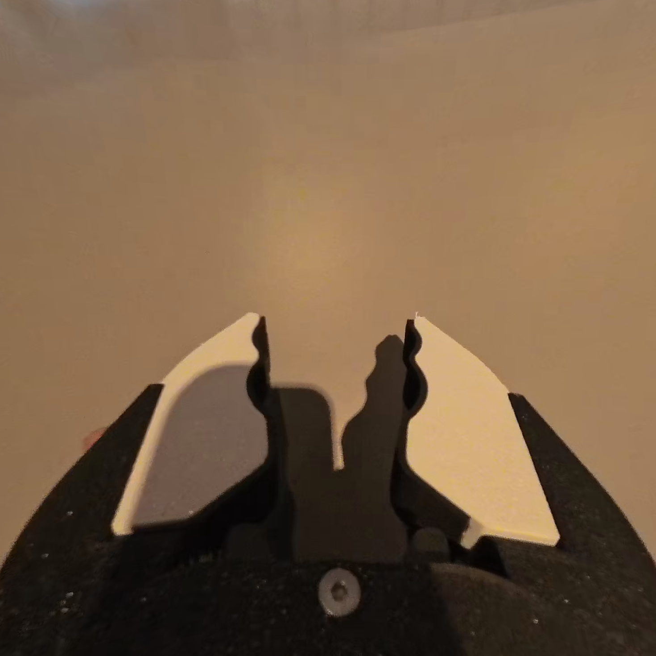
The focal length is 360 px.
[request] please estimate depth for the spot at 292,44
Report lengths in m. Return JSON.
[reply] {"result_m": 0.264}
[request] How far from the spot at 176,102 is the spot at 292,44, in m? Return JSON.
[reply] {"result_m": 0.094}
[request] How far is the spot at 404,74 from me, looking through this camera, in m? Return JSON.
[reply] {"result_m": 0.250}
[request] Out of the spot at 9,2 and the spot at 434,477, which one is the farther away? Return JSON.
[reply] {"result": "spot at 9,2"}
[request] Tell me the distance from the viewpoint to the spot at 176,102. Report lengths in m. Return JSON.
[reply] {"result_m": 0.242}
